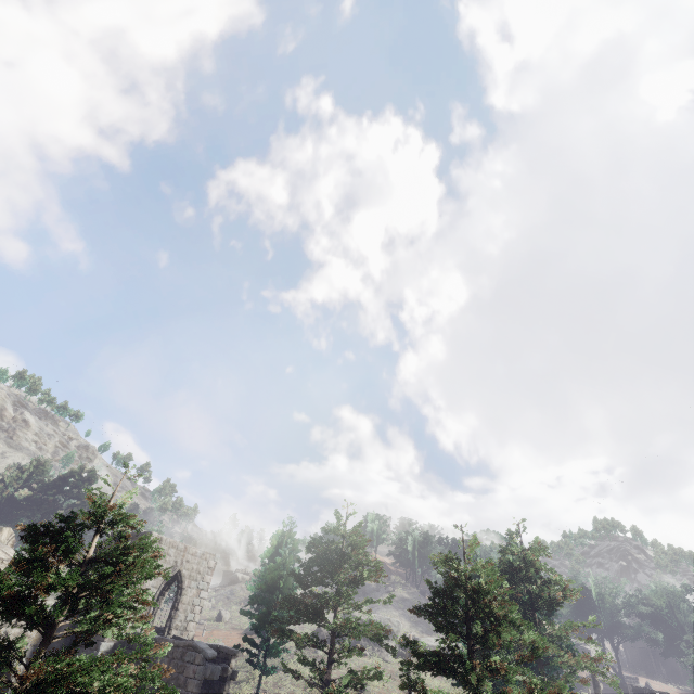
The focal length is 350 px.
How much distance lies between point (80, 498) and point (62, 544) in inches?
1980

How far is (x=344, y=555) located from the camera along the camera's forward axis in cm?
2005

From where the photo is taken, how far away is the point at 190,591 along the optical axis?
72.6 feet

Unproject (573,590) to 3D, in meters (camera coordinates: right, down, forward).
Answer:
(12.73, 13.70, 19.53)

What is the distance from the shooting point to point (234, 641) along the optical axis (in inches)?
1564

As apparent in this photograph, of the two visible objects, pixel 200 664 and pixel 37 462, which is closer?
pixel 200 664

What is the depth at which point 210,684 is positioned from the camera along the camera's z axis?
18.0 metres

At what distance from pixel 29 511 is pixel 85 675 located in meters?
51.6

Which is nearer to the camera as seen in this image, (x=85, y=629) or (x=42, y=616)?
(x=42, y=616)

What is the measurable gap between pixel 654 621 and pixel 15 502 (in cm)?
8838

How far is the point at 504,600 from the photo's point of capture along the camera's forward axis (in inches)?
498

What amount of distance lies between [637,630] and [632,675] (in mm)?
19277

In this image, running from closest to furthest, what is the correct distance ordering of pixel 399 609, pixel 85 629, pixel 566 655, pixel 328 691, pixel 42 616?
pixel 42 616, pixel 85 629, pixel 328 691, pixel 566 655, pixel 399 609

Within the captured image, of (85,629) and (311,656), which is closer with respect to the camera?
(85,629)

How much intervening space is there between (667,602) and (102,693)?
242 feet

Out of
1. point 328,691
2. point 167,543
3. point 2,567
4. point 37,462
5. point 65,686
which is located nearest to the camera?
point 2,567

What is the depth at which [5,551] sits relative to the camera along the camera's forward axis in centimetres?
630

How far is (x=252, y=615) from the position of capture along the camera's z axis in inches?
917

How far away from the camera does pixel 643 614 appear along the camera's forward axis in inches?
1983

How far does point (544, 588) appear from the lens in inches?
720

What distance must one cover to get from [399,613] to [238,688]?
4236cm

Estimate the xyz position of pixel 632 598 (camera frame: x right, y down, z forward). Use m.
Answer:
(40.37, 35.47, 49.03)

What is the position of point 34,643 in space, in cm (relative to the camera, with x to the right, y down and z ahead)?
(-1535, 1456, 1703)
